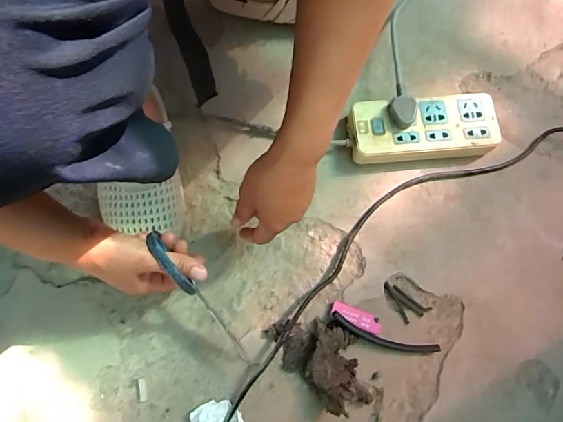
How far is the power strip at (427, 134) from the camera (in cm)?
54.6
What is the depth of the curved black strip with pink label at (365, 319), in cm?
49.5
